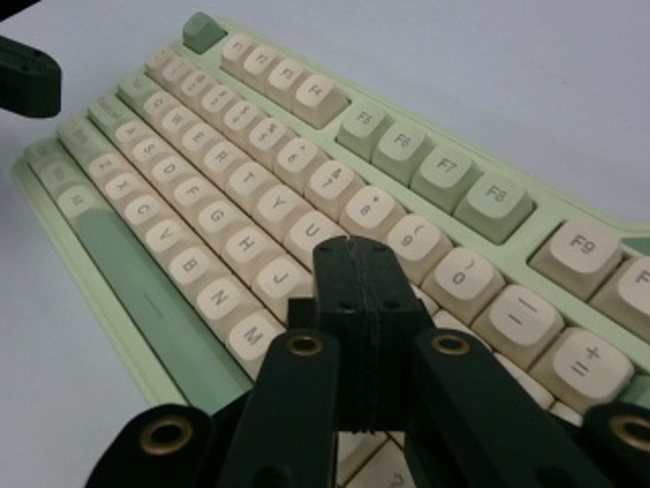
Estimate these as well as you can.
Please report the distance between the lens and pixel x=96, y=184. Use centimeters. approximately 19.2 centimeters
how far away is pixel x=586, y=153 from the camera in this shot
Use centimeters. approximately 18.8 centimeters
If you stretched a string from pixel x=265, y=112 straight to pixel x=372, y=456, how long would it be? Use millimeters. approximately 139 millimeters
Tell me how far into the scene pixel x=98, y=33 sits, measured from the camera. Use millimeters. approximately 325 millimeters
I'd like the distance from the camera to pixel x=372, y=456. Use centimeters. approximately 11.1 centimeters
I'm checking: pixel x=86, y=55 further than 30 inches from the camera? no
